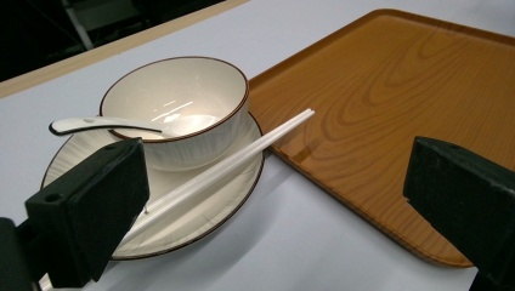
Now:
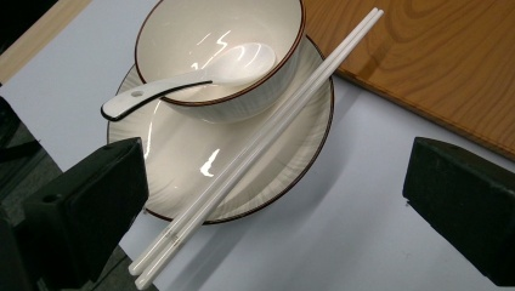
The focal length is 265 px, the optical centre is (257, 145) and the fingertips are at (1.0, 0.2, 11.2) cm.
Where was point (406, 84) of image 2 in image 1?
[329, 172]
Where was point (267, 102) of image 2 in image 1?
[202, 158]
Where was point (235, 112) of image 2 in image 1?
[171, 159]
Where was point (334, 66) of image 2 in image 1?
[271, 140]
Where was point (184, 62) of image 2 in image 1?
[145, 115]
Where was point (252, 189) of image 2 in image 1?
[170, 238]
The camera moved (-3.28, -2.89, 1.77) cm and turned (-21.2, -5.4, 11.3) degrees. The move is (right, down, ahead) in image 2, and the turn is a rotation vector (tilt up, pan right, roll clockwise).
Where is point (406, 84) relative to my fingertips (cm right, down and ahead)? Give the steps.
Same point in image 1: (329, 172)
Lens distortion: small
Corrected for the turn = (329, 172) rotated by (21.2, 5.4, -11.3) degrees = (355, 53)
Parallax in x = 355 - 406 = -51 px
Pixels from centre = 355 - 257 = 98 px
Depth = (focal length * move right - pixels from centre * move ahead) / parallax = (265 * (-3.28) - 98 * 1.77) / (-51) = (-869.2 - 173.46) / (-51) = -1042.66 / (-51) = 20.4 cm
Right of the camera ~ 11.6 cm
Down from the camera ~ -4.8 cm
From the fingertips = (right, down, depth) - fingertips = (11.6, -4.8, 20.4) - (1.0, 0.2, 11.2) = (10.6, -5.0, 9.2) cm
If I closed now, would that point be between the fingertips? no
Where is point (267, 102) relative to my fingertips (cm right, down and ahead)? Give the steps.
Same point in image 1: (202, 158)
Lens distortion: small
Corrected for the turn = (202, 158) rotated by (21.2, 5.4, -11.3) degrees = (220, 67)
Parallax in x = 220 - 267 = -47 px
Pixels from centre = 220 - 257 = -37 px
Depth = (focal length * move right - pixels from centre * move ahead) / parallax = (265 * (-3.28) - (-37) * 1.77) / (-47) = (-869.2 - (-65.49)) / (-47) = -803.71 / (-47) = 17.1 cm
Right of the camera = (x - centre x) * depth / focal length = (267 - 257) * 17.1 / 265 = 0.6 cm
Down from the camera = (y - centre y) * depth / focal length = (102 - 145) * 17.1 / 265 = -2.8 cm
From the fingertips = (right, down, depth) - fingertips = (0.6, -2.8, 17.1) - (1.0, 0.2, 11.2) = (-0.4, -3.0, 5.9) cm
If I closed now, would that point be between the fingertips? no
